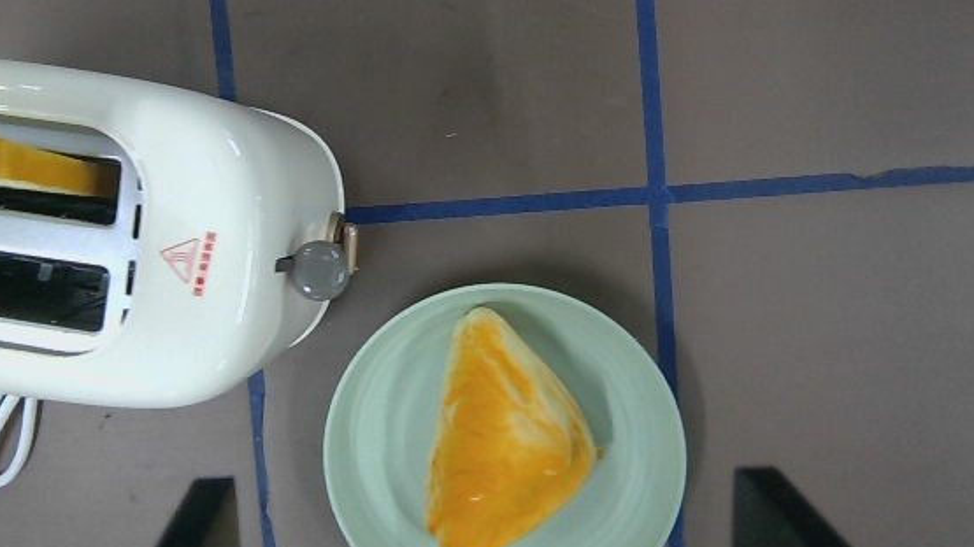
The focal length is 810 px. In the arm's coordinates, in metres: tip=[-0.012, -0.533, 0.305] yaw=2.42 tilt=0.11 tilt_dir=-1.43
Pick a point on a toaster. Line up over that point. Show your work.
Toaster: at (144, 291)
Going straight down, the gripper lands at: (489, 291)
Gap right in the picture ≈ -0.130 m
Gap up in the picture ≈ 0.020 m
Picture right, in the arm's axes = (cos(yaw), sin(yaw)) = (cos(2.42), sin(2.42)) = (-0.751, 0.661)
Picture up, in the arm's axes = (-sin(yaw), cos(yaw)) = (-0.661, -0.751)
Move = gap right · picture right + gap up · picture up = -0.130 · (-0.751, 0.661) + 0.020 · (-0.661, -0.751) = (0.084, -0.101) m
New position = tip + move = (-0.012, -0.533) + (0.084, -0.101) = (0.072, -0.634) m
Length of the move = √(0.084² + (-0.101)²) = 0.131 m
Already lined up (within 0.02 m)? 0.131 ≥ 0.02, so no
